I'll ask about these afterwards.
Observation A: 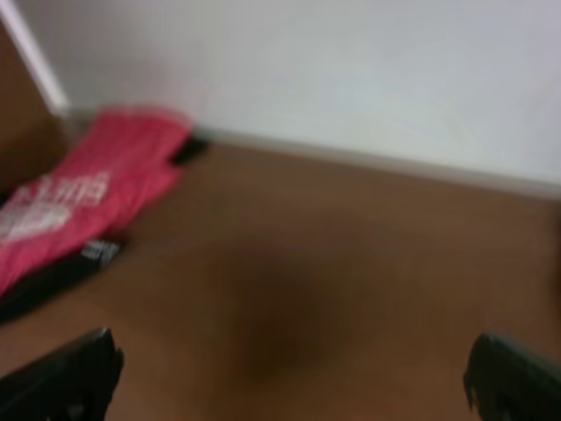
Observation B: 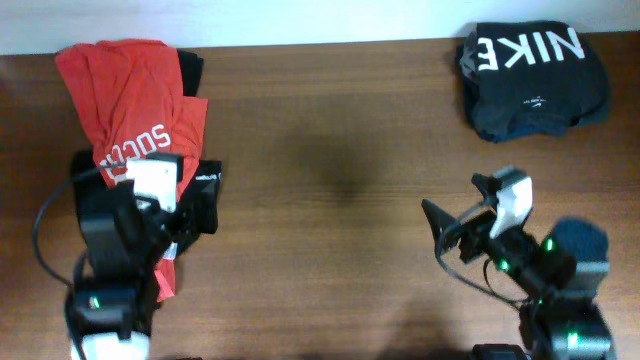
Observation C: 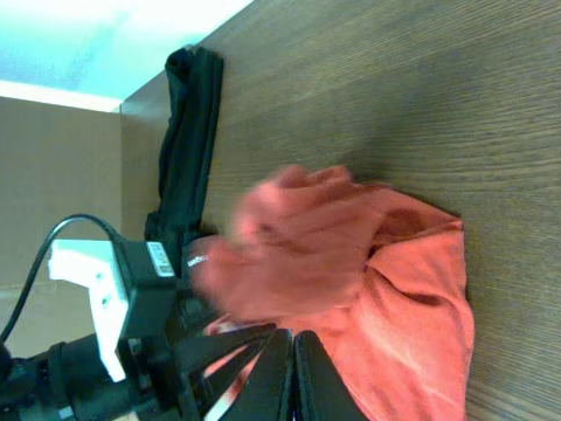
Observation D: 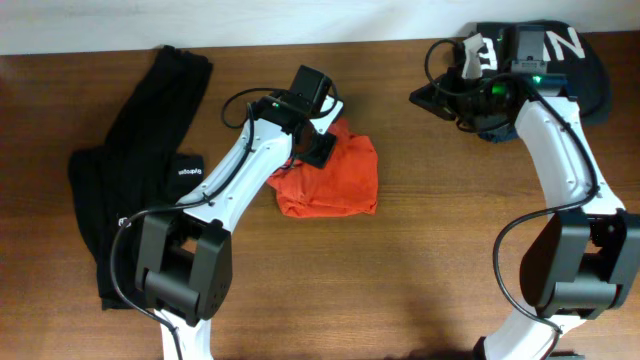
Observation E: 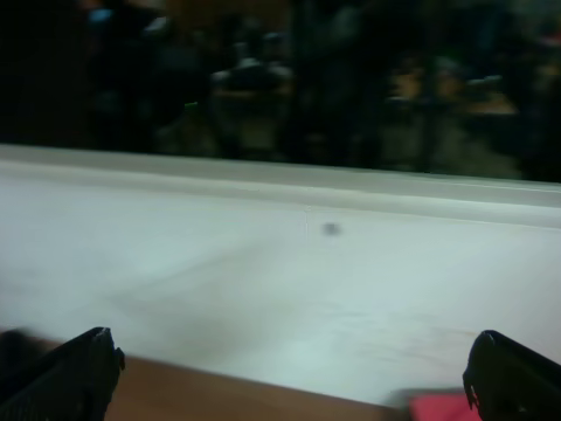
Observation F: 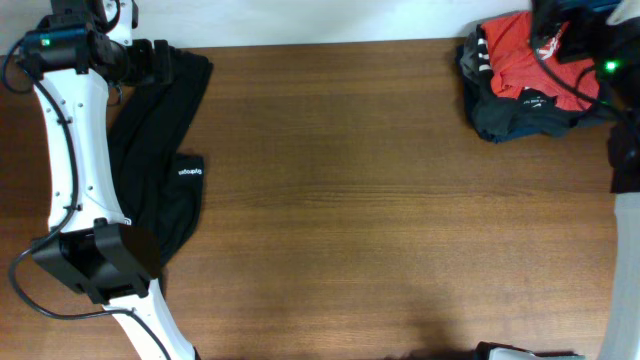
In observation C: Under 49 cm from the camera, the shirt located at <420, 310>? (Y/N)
Y
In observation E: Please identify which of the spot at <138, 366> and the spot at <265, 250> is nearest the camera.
spot at <265, 250>
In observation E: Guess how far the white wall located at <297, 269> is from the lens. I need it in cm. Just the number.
51.4
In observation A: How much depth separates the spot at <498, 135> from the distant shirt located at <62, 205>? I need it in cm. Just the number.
8.7
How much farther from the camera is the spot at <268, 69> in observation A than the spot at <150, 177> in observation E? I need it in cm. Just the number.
12.9
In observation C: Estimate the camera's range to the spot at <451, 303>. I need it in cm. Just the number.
24.4
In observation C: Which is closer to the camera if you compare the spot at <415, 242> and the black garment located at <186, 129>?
spot at <415, 242>
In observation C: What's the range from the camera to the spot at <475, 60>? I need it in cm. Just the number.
25.8
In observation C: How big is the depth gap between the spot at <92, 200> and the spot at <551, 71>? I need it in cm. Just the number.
72.0
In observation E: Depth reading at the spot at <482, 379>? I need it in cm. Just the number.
8.8
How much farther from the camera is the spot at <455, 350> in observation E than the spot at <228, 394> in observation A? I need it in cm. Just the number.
14.5
